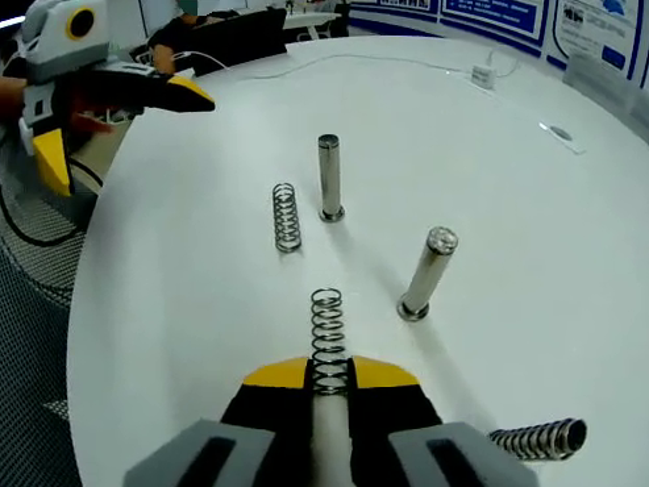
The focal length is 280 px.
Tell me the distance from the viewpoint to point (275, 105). 0.318 meters
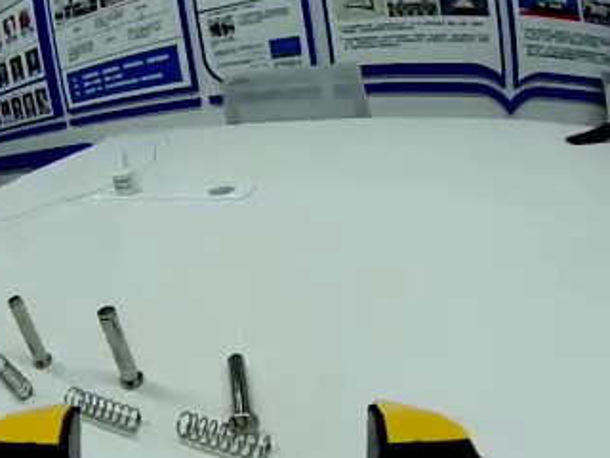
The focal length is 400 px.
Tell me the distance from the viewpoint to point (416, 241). 0.390 meters
